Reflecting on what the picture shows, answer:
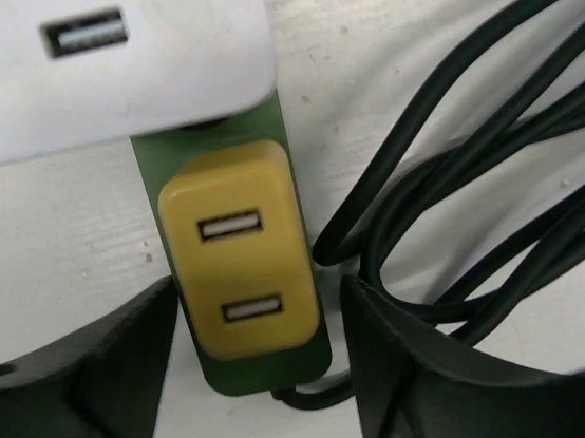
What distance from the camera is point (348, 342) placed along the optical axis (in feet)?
0.447

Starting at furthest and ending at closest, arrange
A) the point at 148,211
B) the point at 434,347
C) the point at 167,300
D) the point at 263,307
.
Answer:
1. the point at 148,211
2. the point at 167,300
3. the point at 263,307
4. the point at 434,347

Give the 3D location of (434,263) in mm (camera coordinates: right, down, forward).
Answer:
(57, 18, 167)

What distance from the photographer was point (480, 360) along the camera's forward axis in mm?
74

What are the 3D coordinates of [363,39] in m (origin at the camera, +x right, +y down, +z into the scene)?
(0.025, -0.063, 0.143)

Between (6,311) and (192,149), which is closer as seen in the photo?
(192,149)

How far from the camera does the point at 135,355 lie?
0.102 metres

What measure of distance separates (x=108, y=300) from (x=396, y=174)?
0.123 metres

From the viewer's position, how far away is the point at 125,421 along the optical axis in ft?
0.311

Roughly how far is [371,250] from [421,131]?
4.9cm

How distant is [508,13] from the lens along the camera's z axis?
134 millimetres

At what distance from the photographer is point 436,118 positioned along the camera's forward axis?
0.152 metres

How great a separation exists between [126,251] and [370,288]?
0.093 meters

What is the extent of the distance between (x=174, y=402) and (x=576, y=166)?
19.0 cm

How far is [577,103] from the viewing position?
0.141 m

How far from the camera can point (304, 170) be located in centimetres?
15.3

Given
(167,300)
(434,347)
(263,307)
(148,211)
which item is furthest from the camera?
(148,211)

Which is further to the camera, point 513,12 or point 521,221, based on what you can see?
point 521,221

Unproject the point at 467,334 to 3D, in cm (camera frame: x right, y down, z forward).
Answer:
(6.0, 4.0, 14.3)

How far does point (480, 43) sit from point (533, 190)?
63mm

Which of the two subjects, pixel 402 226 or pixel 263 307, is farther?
pixel 402 226

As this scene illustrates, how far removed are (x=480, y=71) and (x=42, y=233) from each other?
0.567ft

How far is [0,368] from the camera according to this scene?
71 millimetres
